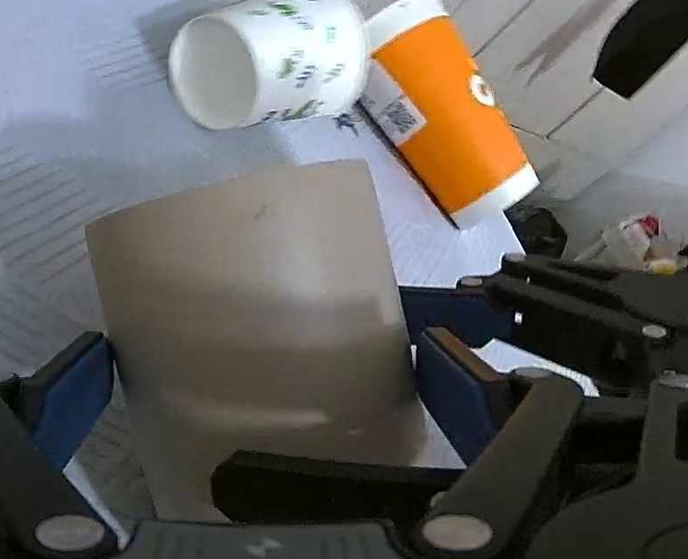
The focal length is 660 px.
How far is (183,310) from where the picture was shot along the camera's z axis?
12.9 centimetres

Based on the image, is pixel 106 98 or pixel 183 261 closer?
pixel 183 261

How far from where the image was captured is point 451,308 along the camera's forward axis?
19.7cm

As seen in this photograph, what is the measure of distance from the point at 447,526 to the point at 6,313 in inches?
6.32

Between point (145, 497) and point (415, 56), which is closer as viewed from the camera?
point (145, 497)

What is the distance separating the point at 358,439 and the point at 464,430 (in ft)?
0.08

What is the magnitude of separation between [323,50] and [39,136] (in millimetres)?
138

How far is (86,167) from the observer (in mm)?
233

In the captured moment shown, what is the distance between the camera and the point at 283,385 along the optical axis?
0.428 feet

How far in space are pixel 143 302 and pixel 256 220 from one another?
0.03 m

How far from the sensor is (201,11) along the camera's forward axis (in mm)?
345

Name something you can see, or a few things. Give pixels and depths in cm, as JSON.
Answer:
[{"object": "taupe cup", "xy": [252, 297], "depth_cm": 12.8}]

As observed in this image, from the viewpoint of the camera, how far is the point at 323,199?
0.13 meters

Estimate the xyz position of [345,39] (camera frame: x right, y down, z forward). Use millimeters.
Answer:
(2, -116, 306)

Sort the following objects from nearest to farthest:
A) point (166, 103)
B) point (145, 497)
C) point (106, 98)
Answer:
point (145, 497) → point (106, 98) → point (166, 103)

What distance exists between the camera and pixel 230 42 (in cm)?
26.5

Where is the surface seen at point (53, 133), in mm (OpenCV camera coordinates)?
(-109, -54, 228)

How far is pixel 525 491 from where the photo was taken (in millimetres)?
73
